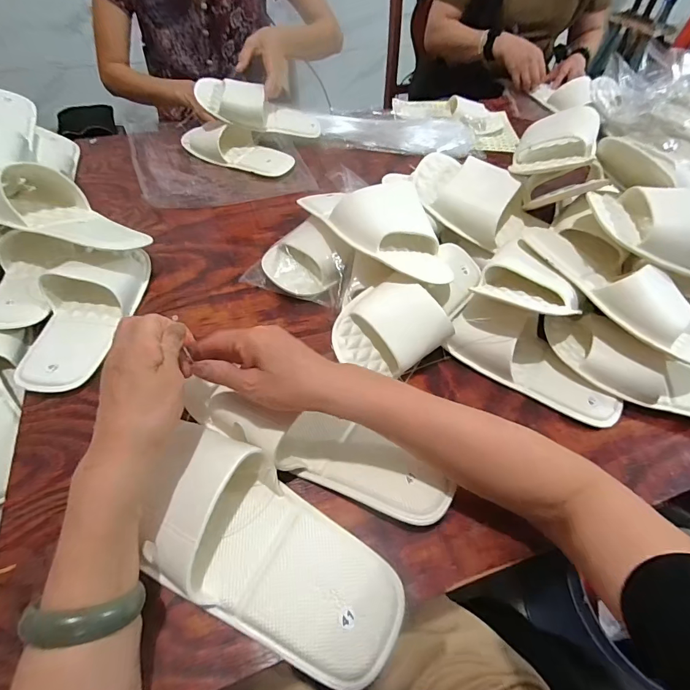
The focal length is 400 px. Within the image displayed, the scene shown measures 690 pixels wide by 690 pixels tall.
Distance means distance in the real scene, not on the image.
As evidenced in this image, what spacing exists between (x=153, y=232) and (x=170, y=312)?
17.3cm

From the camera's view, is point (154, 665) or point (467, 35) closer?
point (154, 665)

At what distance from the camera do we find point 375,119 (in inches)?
31.30

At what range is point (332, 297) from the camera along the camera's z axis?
0.49 metres

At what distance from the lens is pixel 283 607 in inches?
12.00

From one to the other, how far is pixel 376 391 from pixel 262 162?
582 millimetres

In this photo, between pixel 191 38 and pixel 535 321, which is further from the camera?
pixel 191 38

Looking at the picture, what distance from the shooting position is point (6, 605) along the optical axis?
1.031 ft

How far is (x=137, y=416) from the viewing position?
0.27 meters

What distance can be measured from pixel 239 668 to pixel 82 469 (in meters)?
0.18

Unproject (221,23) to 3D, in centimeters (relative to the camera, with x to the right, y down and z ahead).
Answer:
(-27.8, -72.3, 87.4)

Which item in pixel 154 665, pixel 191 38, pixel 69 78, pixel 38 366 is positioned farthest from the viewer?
pixel 69 78

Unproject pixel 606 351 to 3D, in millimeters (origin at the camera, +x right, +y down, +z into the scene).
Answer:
(283, 6, 428)

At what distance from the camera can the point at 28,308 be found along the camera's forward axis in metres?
0.48

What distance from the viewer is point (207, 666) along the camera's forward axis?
0.941 feet

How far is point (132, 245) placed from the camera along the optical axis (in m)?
0.49

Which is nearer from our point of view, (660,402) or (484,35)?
(660,402)

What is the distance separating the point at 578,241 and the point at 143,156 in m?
0.75

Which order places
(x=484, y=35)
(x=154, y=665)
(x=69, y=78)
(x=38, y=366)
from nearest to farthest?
(x=154, y=665) → (x=38, y=366) → (x=484, y=35) → (x=69, y=78)

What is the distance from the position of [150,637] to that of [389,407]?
24.6 cm

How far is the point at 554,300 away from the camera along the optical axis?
16.79 inches

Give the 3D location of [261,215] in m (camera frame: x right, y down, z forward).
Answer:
(-0.134, -0.209, 0.633)

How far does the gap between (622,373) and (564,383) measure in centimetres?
5.6
